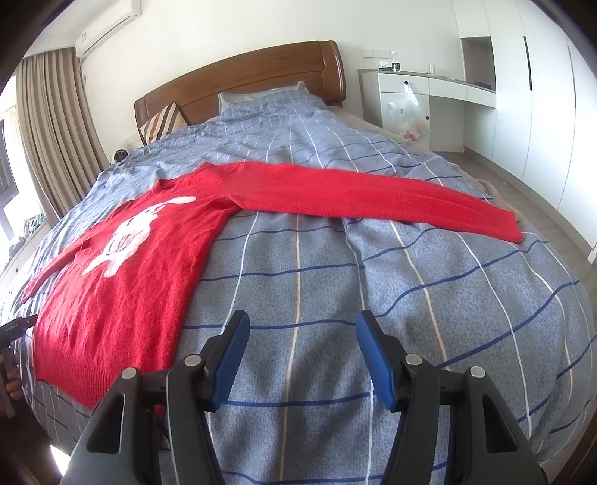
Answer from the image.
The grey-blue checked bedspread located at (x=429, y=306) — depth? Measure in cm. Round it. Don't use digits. Twelve centimetres.
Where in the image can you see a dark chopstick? Not in the image.
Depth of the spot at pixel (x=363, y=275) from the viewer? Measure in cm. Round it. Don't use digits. Seventeen centimetres.
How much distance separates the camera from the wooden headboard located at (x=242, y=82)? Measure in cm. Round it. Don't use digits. One hundred thirty-five centimetres.
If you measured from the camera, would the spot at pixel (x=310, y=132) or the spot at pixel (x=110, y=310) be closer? The spot at pixel (x=110, y=310).
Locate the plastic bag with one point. (x=410, y=115)
